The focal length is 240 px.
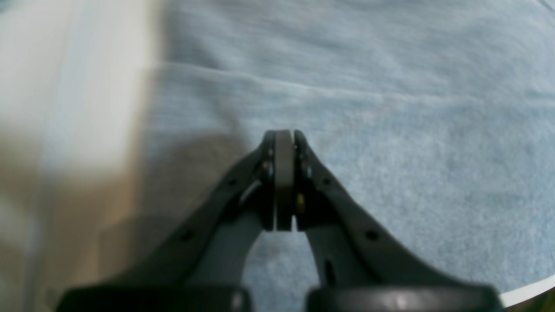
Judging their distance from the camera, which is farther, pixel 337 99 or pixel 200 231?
pixel 337 99

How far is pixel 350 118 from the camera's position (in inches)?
5.57

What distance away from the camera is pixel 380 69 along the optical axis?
14.6 cm

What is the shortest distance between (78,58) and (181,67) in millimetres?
58

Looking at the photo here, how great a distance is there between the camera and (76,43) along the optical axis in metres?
0.13

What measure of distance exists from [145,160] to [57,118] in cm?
5.4

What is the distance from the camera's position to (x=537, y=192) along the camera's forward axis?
15.5 centimetres

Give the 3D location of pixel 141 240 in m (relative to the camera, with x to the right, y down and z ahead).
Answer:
(-0.082, 0.048, 0.138)

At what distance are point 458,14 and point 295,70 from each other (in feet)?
0.39

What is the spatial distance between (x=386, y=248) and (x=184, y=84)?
0.437 ft

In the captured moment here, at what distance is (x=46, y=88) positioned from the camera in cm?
13.2

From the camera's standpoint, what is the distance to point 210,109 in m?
0.14

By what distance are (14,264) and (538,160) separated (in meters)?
0.33

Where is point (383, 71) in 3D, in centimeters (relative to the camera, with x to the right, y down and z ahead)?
(6.3, -5.4, 14.6)

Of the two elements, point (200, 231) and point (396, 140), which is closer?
point (200, 231)

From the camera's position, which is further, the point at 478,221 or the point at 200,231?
the point at 478,221

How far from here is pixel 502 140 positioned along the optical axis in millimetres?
152

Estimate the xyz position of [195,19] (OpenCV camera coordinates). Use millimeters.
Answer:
(-52, -84, 141)

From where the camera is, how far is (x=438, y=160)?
0.480ft

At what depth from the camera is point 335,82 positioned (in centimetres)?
14.2

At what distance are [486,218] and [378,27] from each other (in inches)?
5.53
